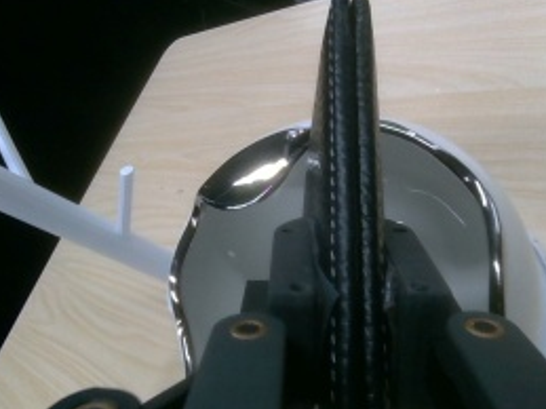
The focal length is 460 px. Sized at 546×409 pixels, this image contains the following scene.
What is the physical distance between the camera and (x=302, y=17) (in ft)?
1.42

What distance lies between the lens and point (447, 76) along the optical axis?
29.1 cm

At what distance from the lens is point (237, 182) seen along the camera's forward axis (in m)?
0.18

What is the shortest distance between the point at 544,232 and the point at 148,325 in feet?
0.95

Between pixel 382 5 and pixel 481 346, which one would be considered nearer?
pixel 481 346

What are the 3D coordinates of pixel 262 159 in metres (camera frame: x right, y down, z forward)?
(-0.004, -0.017, 0.179)

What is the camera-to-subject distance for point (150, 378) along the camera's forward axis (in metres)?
0.34

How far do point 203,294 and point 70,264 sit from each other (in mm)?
364

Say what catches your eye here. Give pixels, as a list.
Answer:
- bowl [471, 213]

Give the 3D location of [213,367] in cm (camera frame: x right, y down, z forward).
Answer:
(-0.8, 2.3, 6.3)

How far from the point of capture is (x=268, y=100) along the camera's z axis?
0.41 meters

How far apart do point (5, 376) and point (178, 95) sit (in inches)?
13.76

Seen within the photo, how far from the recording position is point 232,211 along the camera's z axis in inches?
7.31

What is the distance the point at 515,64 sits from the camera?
0.862ft

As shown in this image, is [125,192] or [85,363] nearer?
[125,192]

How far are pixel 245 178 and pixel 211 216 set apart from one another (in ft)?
0.07

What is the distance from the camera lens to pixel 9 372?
485 mm
